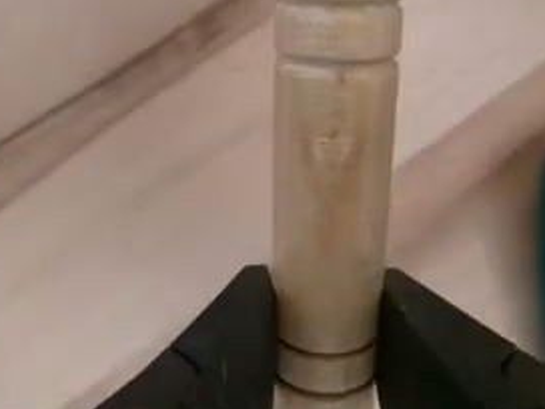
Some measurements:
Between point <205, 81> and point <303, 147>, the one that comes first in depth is point <303, 147>.
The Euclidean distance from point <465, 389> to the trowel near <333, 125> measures 1.4 in.
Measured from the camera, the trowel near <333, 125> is 3.3 in away.
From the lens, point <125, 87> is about 5.2 in away.
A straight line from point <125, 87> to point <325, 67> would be 2.5 in long.
